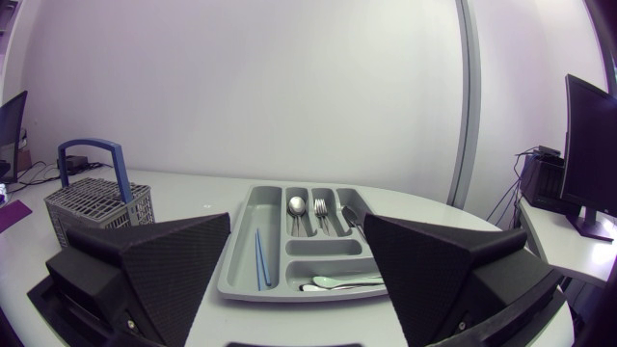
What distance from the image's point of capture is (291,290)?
24.6cm

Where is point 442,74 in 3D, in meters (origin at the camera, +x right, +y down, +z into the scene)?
(0.600, -0.368, 0.723)

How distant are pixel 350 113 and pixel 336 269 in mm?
586

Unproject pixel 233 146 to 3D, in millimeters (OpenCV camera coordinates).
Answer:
(-244, -61, 788)

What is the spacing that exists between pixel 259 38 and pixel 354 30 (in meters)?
0.348

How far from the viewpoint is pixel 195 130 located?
771 millimetres

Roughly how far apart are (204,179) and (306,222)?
0.462 metres

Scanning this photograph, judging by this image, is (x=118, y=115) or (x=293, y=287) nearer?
(x=293, y=287)

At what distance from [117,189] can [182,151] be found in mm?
525

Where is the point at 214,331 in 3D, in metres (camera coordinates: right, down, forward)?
(-0.104, 0.206, 0.194)

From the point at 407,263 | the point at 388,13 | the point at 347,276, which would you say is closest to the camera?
the point at 407,263

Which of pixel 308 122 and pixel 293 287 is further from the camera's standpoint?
pixel 308 122

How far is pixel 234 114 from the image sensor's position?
760 millimetres

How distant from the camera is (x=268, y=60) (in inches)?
28.16

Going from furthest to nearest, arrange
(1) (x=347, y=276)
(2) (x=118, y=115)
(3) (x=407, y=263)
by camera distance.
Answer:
(2) (x=118, y=115) > (1) (x=347, y=276) > (3) (x=407, y=263)

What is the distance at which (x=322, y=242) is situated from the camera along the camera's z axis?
0.352 meters

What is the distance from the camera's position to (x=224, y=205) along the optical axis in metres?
0.556

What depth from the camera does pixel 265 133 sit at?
779 mm

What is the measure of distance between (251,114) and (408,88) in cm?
60.5

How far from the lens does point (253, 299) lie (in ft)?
0.767

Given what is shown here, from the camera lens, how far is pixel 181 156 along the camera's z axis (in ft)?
2.609

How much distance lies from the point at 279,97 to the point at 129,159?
2.450 feet
